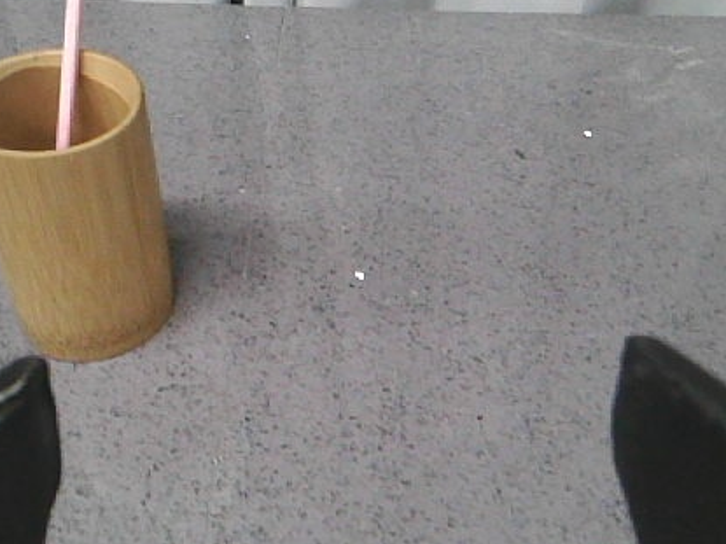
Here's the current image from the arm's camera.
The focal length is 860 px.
1. How far away from the fingertips is the bamboo cylinder near x=74, y=217? Measure in metres. Leave out the unit.
0.264
